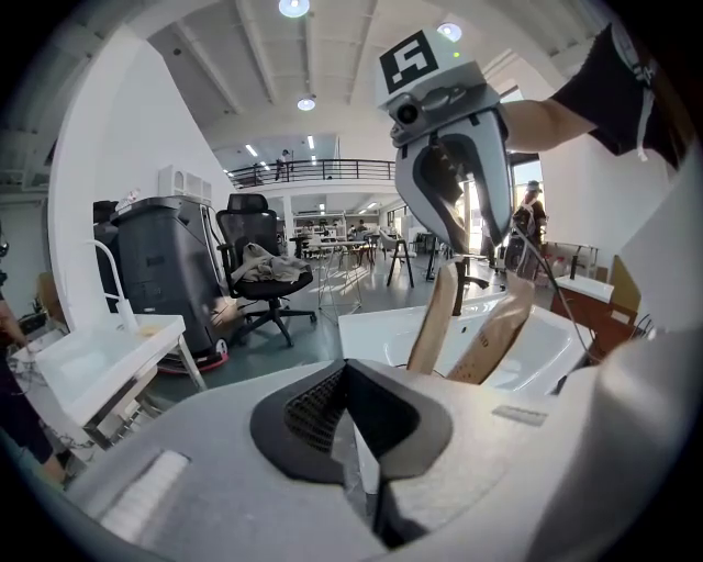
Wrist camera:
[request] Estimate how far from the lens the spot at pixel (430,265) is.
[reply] 249.9 centimetres from the camera.
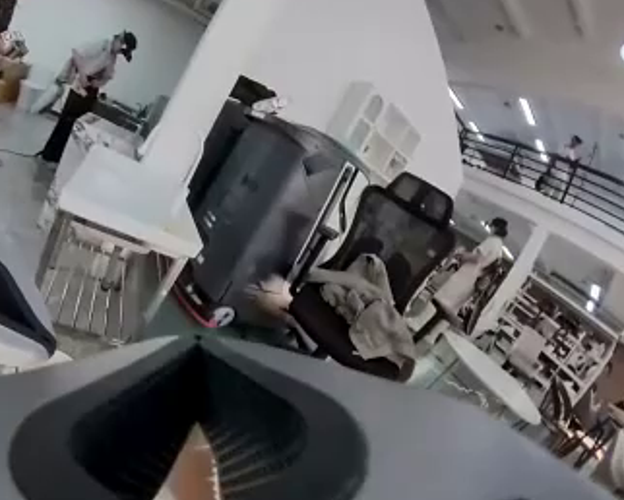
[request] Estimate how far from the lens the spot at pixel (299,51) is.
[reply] 223.4 centimetres from the camera.
